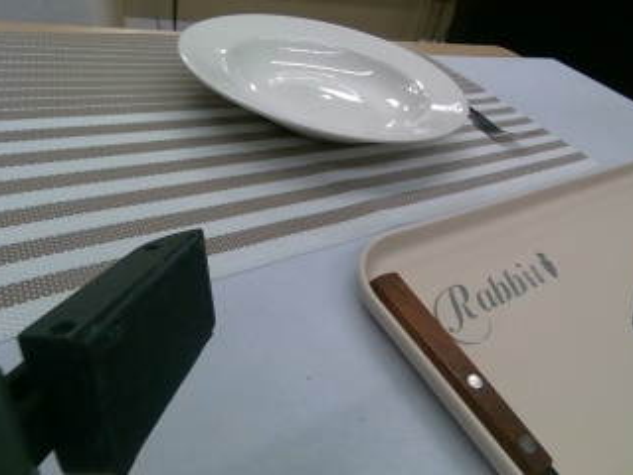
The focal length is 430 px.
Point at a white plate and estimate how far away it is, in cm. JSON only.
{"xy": [333, 82], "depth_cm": 36.7}
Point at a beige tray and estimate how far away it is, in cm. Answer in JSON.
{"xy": [620, 420], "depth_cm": 18.5}
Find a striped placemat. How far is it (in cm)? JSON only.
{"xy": [113, 159], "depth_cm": 23.2}
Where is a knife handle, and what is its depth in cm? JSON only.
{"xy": [416, 321], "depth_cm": 18.2}
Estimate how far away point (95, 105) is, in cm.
26.7
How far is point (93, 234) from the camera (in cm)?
19.0
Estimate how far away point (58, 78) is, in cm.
27.9
